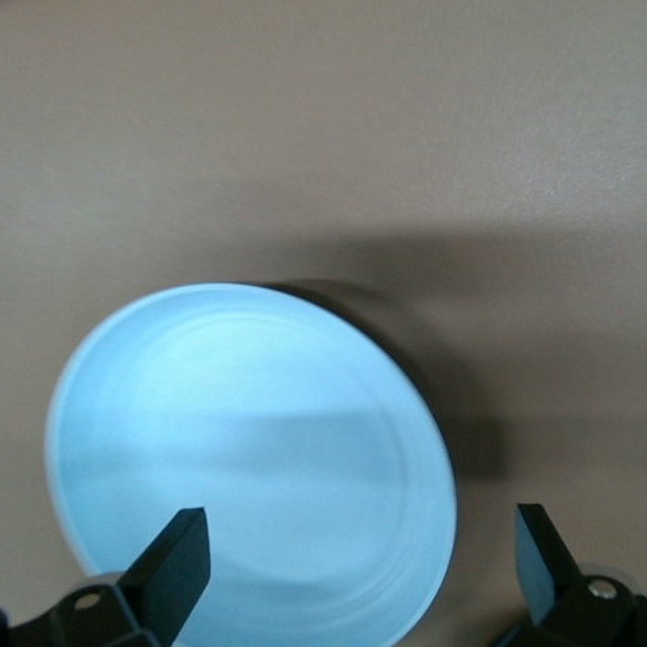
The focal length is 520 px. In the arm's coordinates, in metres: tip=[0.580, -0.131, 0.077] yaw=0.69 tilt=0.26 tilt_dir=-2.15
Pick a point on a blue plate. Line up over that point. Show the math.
Blue plate: at (247, 446)
Going straight down, the gripper lands at: (411, 426)
Gap right in the image ≈ -0.087 m
Gap up in the image ≈ -0.020 m
Image right, in the arm's axes = (cos(yaw), sin(yaw)) = (cos(0.69), sin(0.69)) = (0.771, 0.637)
Image up, in the arm's axes = (-sin(yaw), cos(yaw)) = (-0.637, 0.771)
Move = gap right * image right + gap up * image up = -0.087 * (0.771, 0.637) + (-0.020) * (-0.637, 0.771) = (-0.054, -0.071) m
Target = tip + move = (0.580, -0.131) + (-0.054, -0.071) = (0.526, -0.202) m
Distance to move = sqrt((-0.054)^2 + (-0.071)^2) = 0.089 m
Lined up already (within 0.02 m)? 0.089 >= 0.02, so no
